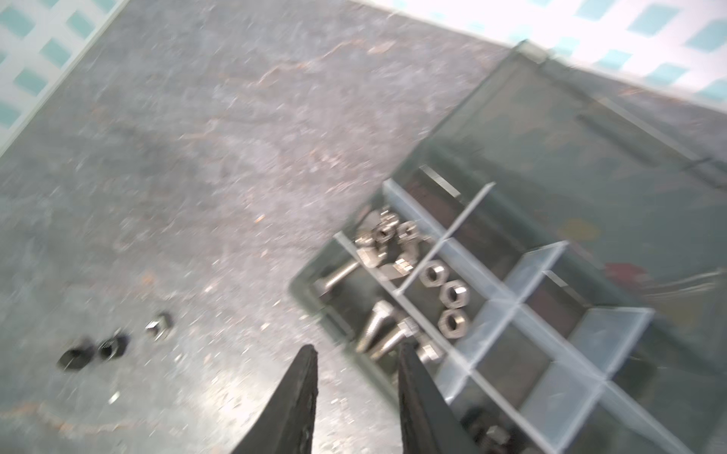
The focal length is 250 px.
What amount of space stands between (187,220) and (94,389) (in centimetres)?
18.5

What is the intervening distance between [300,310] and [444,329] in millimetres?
147

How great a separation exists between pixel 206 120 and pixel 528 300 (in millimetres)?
434

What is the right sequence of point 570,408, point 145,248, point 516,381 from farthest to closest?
point 145,248
point 516,381
point 570,408

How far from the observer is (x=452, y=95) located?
0.323 meters

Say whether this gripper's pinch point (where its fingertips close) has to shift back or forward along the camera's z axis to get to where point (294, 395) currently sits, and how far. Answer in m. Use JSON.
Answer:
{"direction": "back", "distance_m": 0.025}

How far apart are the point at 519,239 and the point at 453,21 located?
0.302m

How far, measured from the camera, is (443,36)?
1.143ft

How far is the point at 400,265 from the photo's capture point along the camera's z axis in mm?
254

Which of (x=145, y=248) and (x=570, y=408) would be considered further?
(x=145, y=248)

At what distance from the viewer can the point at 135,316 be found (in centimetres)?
28.2

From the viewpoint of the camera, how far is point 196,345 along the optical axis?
0.269 metres

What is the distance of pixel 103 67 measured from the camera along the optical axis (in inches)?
15.11

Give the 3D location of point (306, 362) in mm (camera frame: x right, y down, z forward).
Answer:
(-16, 44, 82)

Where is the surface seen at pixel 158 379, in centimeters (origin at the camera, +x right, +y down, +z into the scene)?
(-20.6, 15.8, 26.3)

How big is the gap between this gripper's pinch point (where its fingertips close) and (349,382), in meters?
0.184

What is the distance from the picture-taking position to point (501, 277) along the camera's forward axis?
0.259 meters

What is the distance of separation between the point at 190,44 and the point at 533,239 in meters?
0.513

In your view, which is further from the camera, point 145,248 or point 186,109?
point 186,109

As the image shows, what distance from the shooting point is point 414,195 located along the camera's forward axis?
288 millimetres

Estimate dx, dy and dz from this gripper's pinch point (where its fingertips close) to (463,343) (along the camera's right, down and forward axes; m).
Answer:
(0.097, 0.056, 0.135)

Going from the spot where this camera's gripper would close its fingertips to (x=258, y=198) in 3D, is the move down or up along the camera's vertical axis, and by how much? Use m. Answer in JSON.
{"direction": "up", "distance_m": 0.071}

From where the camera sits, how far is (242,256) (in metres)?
0.290

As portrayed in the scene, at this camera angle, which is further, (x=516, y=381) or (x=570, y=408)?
(x=516, y=381)

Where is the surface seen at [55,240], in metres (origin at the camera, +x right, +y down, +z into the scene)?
(-0.374, 0.027, 0.314)

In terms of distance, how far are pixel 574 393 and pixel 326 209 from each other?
26.5 centimetres

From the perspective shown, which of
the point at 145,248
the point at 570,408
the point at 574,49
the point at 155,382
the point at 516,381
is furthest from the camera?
the point at 574,49
